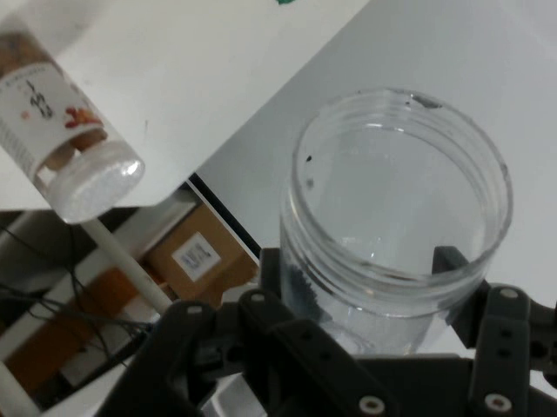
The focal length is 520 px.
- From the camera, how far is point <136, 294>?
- 126.5 centimetres.
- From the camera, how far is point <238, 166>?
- 111.6 centimetres.
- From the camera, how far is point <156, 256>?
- 139.2 centimetres.
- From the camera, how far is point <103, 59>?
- 45.0 centimetres.
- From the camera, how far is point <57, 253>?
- 139.4 centimetres.
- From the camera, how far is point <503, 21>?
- 91.7 centimetres.
